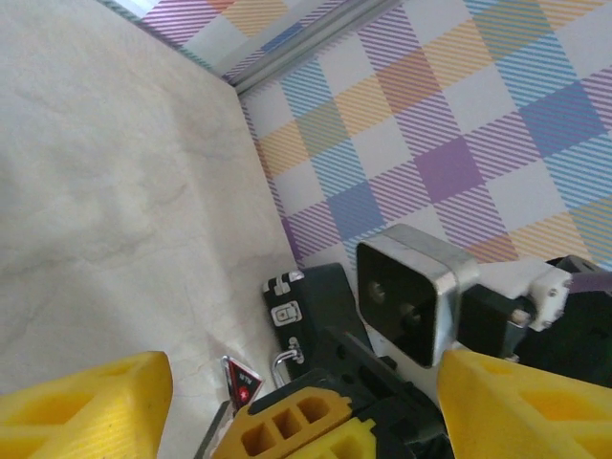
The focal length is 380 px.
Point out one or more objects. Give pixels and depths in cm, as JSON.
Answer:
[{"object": "padlock", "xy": [301, 306], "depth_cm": 49.8}]

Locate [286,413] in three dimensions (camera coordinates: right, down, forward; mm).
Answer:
(-5, 69, 140)

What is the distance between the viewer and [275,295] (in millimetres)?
514

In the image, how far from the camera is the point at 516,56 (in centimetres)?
59.2

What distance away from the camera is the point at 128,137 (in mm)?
418

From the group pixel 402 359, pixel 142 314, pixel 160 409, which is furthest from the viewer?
pixel 142 314

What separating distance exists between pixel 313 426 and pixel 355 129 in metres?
0.628

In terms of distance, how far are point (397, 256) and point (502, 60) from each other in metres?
0.619

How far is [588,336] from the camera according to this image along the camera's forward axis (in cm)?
16.2

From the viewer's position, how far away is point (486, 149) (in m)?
0.610

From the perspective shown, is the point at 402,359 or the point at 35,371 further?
the point at 35,371

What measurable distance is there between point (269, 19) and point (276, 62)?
0.092 m

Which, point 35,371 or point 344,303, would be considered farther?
point 344,303

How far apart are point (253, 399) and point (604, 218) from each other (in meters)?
0.557

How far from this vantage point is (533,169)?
58.3cm

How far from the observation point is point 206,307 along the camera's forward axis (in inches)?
16.57

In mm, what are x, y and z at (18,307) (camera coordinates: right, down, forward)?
(-194, 53, 255)

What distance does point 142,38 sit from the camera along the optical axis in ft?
1.705
